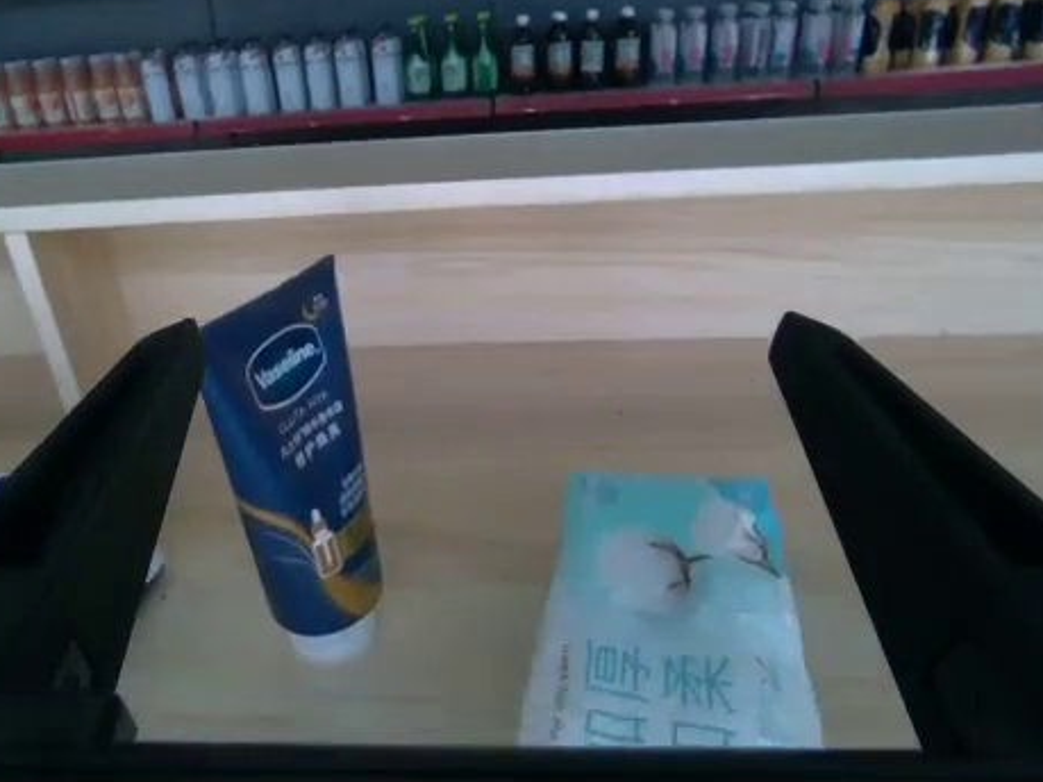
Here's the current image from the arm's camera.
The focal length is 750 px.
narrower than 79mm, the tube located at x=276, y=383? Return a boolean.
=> true
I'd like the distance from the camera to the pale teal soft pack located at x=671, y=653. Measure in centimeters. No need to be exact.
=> 30cm
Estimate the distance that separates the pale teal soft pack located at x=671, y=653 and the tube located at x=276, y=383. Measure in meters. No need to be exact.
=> 0.19m
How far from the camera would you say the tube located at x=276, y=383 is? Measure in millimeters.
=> 283mm
